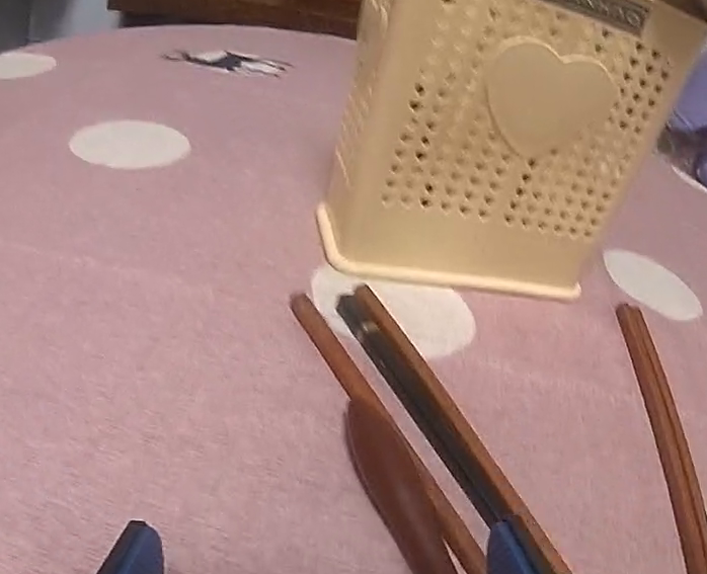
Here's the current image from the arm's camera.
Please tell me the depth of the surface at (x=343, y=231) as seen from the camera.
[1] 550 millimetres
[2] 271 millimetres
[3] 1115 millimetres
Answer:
[2]
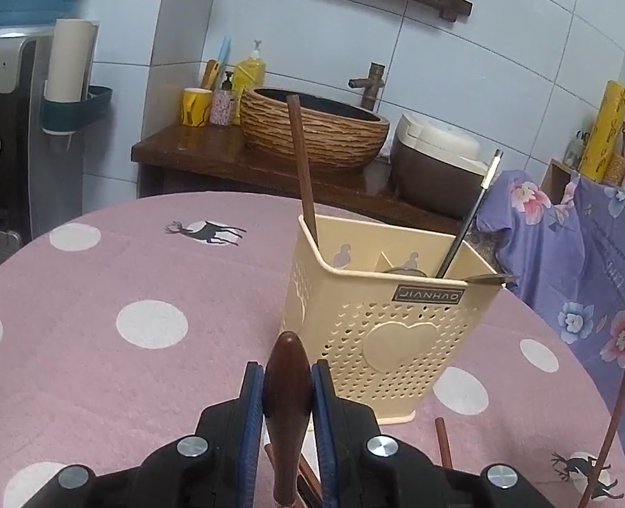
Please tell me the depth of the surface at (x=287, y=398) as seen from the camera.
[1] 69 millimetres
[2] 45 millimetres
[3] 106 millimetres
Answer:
[3]
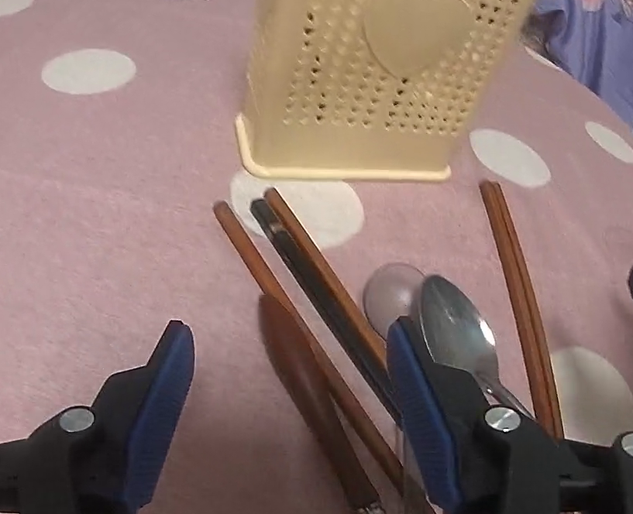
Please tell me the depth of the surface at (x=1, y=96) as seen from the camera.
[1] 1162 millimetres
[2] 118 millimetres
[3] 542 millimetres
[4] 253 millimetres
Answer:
[4]
